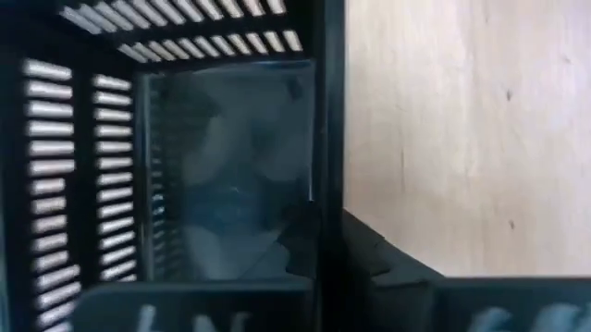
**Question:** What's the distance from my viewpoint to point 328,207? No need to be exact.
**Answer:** 8 centimeters.

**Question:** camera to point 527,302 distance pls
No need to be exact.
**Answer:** 3 centimeters.

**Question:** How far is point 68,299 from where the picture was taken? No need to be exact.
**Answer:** 15 centimeters.

